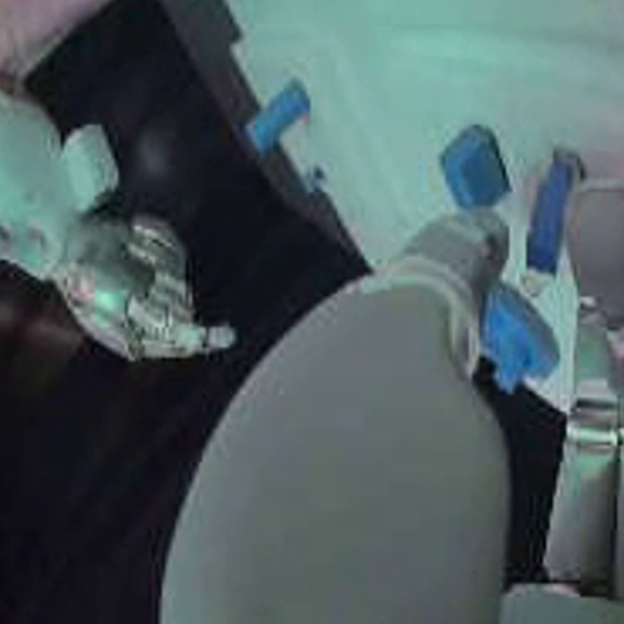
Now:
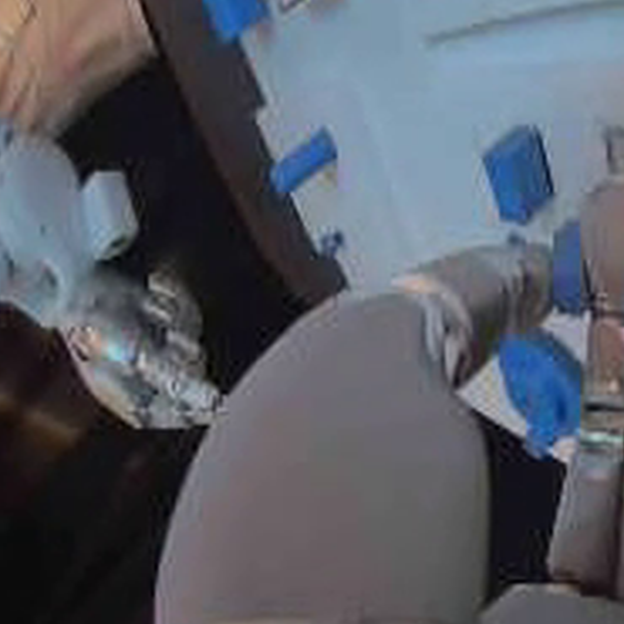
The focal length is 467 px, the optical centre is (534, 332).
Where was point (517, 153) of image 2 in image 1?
[478, 151]
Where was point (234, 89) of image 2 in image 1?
[209, 21]
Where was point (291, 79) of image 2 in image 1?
[263, 26]
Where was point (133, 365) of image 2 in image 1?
[125, 312]
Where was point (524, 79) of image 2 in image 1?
[478, 80]
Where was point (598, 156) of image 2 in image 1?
[548, 166]
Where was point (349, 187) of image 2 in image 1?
[323, 129]
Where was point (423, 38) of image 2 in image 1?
[382, 22]
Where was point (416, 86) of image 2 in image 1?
[380, 60]
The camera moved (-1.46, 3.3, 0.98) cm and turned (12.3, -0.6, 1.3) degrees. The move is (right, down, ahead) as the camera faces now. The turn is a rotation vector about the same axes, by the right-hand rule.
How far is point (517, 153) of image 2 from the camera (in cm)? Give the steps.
Same point in image 1: (478, 151)
Lens distortion: too large to triangulate
Estimated depth ≈ 14.4 cm
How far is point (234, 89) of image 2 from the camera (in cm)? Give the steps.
Same point in image 1: (209, 21)
Lens distortion: too large to triangulate
Estimated depth ≈ 36.1 cm
